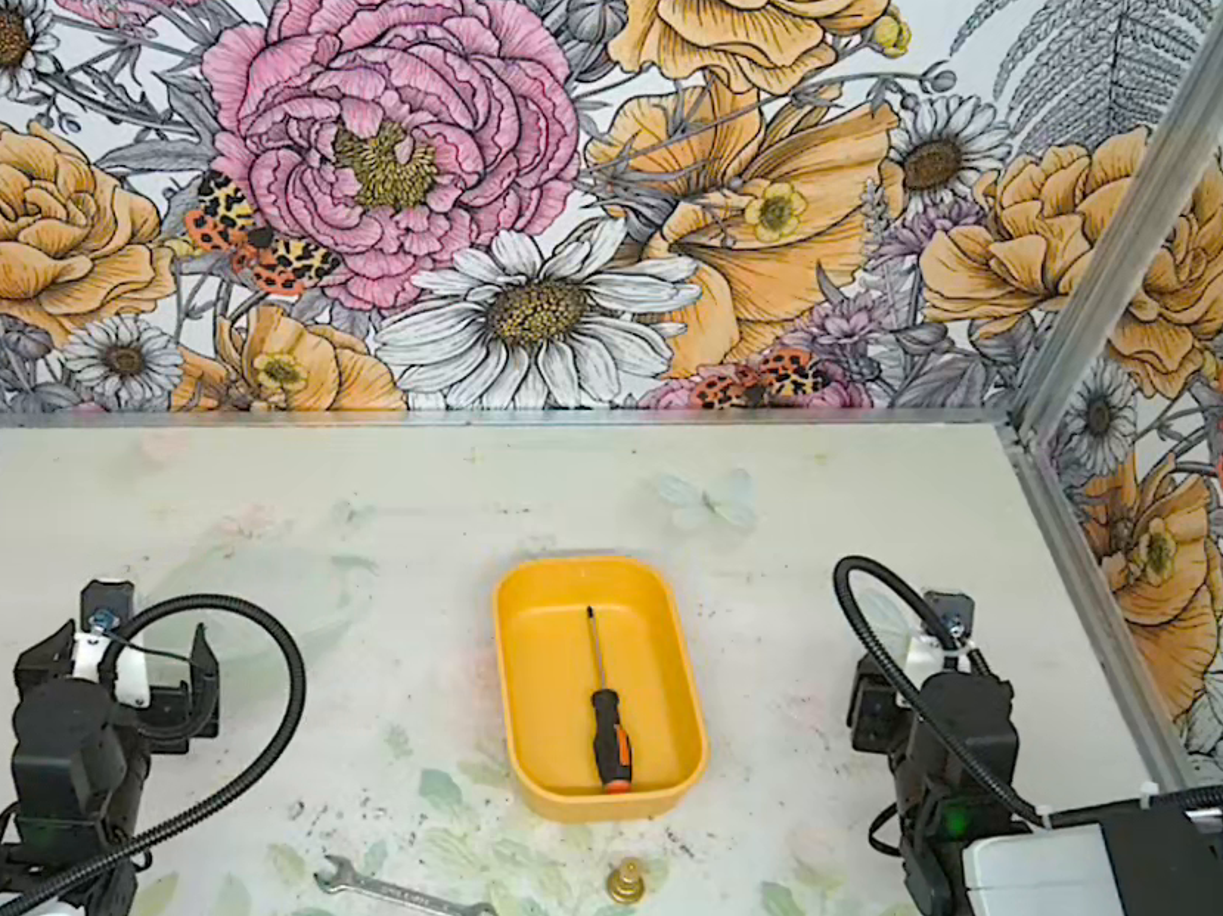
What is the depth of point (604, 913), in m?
0.891
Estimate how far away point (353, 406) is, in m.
1.273
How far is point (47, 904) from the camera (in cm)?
60.2
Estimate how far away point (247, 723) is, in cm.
100.2
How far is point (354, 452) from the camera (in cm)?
122.6
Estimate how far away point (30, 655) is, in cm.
79.0
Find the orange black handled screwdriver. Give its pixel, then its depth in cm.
(614, 755), 94.2 cm
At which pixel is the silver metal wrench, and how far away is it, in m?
(344, 879), 0.901 m
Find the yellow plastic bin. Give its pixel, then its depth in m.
(646, 639), 1.056 m
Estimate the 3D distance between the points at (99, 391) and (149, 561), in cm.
24.9
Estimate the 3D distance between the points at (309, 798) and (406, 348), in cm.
49.8
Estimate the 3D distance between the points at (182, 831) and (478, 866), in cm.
34.6
